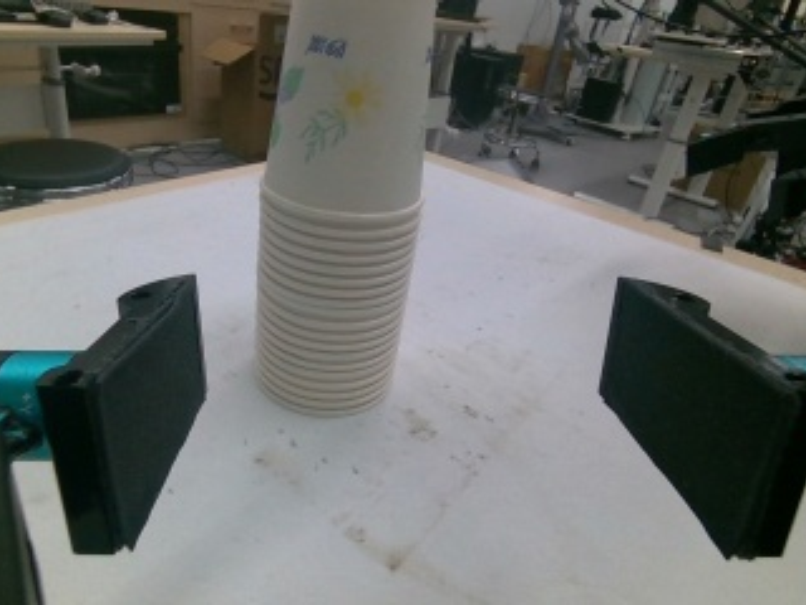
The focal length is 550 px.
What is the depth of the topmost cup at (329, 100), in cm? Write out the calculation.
Real span ≈ 5.7 cm
Endpoints: (277, 96), (425, 109)
Span in the image = √((425 − 277)² + (109 − 96)²) = 149 px
Distance = focal length × real span ÷ span in the image = 550 × 5.7 ÷ 149 = 21.0 cm
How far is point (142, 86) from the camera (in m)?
2.58
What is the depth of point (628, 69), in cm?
459.0
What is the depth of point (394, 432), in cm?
25.7
